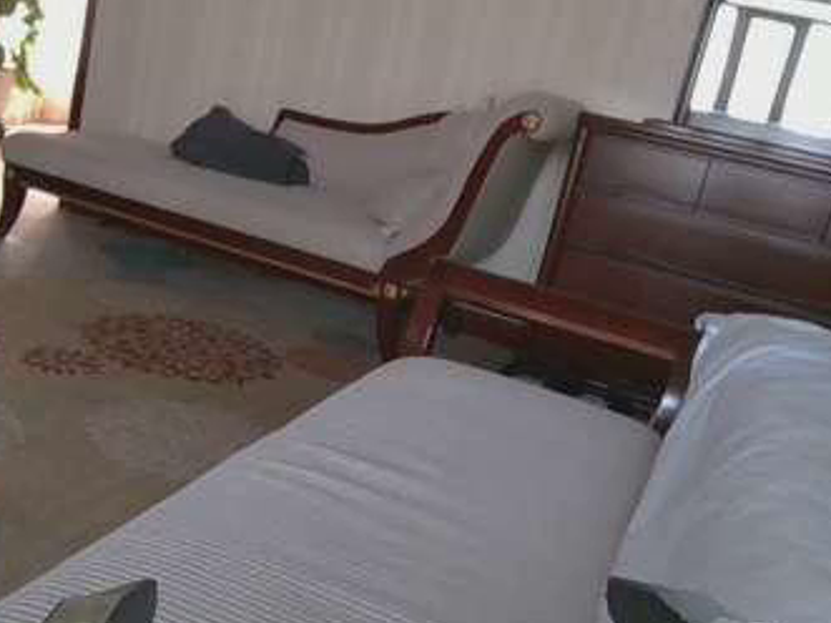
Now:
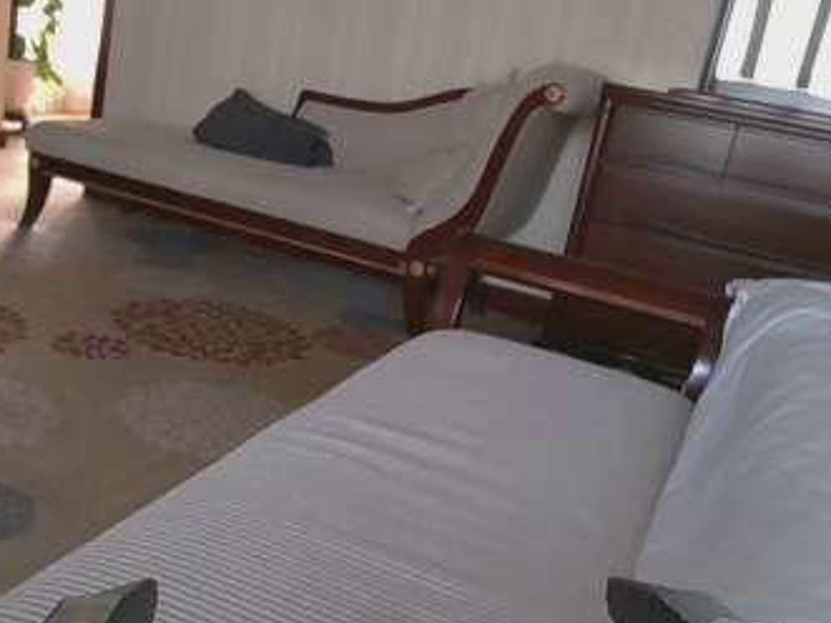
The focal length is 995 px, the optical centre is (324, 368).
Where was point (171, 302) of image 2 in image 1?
[144, 318]
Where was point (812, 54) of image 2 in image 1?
[784, 88]
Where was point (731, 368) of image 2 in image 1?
[699, 405]
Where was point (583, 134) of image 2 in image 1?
[559, 161]
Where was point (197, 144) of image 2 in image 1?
[175, 159]
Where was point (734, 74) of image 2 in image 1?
[708, 106]
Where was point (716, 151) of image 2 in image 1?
[690, 182]
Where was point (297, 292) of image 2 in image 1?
[271, 311]
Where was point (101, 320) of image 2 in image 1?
[72, 335]
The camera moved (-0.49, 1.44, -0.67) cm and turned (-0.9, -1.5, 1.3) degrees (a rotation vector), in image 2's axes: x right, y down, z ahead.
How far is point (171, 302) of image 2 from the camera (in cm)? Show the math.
In image 1: (144, 318)
Lens distortion: small
Without the rotation = (144, 318) rotated by (0.9, 1.5, -1.3) degrees = (169, 306)
Shift in y = 306 − 302 = 4 px, too small to triangulate
Depth by eye ≈ 290.6 cm
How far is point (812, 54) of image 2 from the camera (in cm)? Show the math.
In image 1: (784, 88)
Lens distortion: small
Without the rotation = (784, 88) rotated by (0.9, 1.5, -1.3) degrees = (811, 57)
Shift in y = 57 − 54 = 3 px, too small to triangulate
Depth by eye ≈ 296.3 cm
